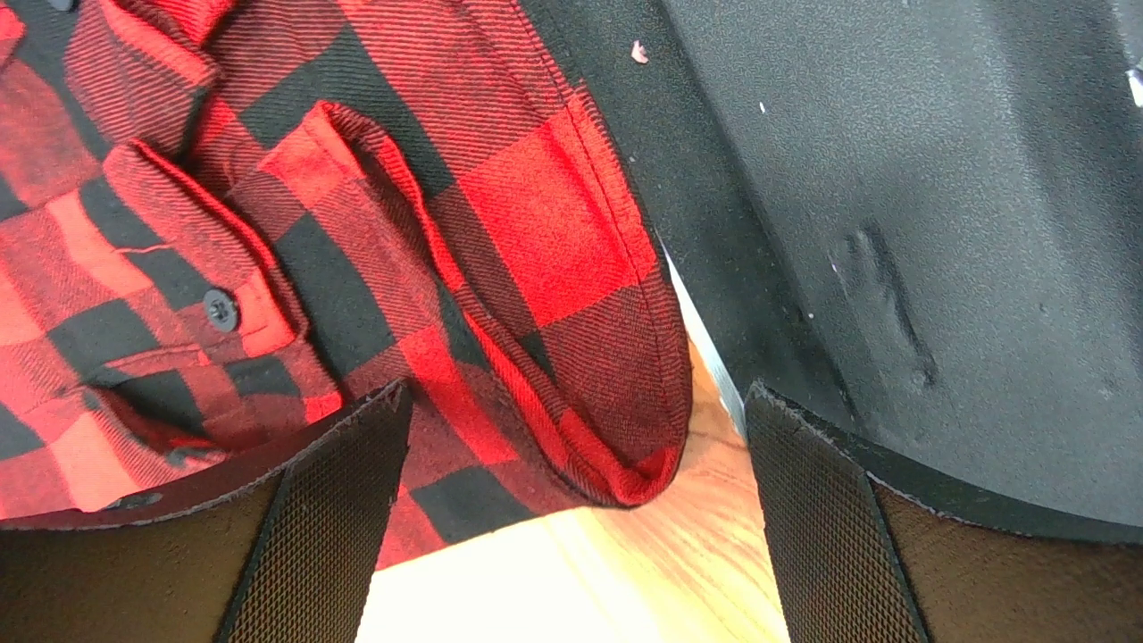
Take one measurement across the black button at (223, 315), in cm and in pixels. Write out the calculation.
Actual span ~ 1.2 cm
Edges: (214, 288), (229, 332)
Span in the image = sqrt((229 - 214)**2 + (332 - 288)**2) = 46 px
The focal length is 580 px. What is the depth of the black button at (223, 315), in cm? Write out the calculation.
Distance from the camera = focal length * actual span / span in the image = 580 * 1.2 / 46 = 15.1 cm
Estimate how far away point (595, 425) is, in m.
0.15
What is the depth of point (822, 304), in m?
0.12
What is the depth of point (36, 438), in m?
0.20
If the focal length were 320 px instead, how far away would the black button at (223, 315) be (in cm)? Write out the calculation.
Distance from the camera = focal length * actual span / span in the image = 320 * 1.2 / 46 = 8.3 cm
